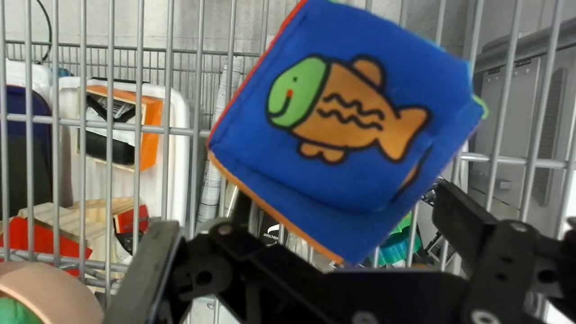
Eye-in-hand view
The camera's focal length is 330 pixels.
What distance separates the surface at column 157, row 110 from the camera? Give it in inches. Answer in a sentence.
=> Seen from the camera, the surface at column 157, row 110 lies at a depth of 24.1in.
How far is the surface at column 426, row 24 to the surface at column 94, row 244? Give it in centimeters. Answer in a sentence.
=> A straight line from the surface at column 426, row 24 to the surface at column 94, row 244 would be 92.1cm long.
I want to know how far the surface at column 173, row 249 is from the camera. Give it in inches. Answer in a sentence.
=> The depth of the surface at column 173, row 249 is 4.0in.
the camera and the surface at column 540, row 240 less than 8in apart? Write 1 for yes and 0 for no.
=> 1
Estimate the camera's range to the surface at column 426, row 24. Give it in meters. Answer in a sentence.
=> The camera sees the surface at column 426, row 24 at a depth of 0.890m.
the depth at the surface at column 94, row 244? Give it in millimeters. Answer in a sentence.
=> The distance from the camera to the surface at column 94, row 244 is 524mm.
